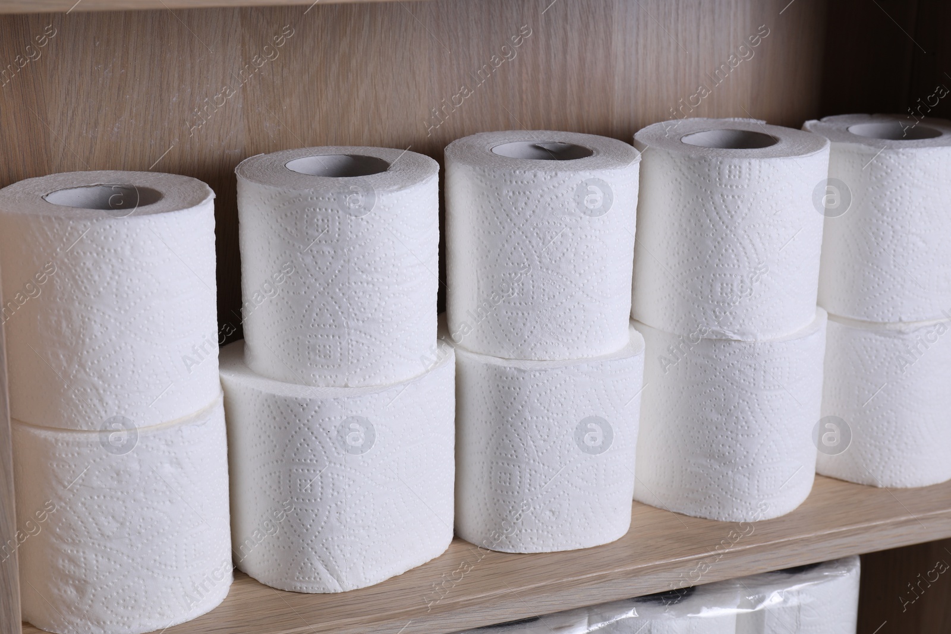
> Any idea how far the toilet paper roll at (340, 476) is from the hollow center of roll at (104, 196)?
16.9 cm.
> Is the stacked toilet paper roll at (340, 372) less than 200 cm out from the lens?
Yes.
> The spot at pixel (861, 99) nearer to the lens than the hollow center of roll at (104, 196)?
No.
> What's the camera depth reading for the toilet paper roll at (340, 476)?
71.1 cm.
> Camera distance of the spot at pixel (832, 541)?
79.5 cm.
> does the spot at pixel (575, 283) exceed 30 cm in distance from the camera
Yes.
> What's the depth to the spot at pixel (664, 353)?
78.3 cm.
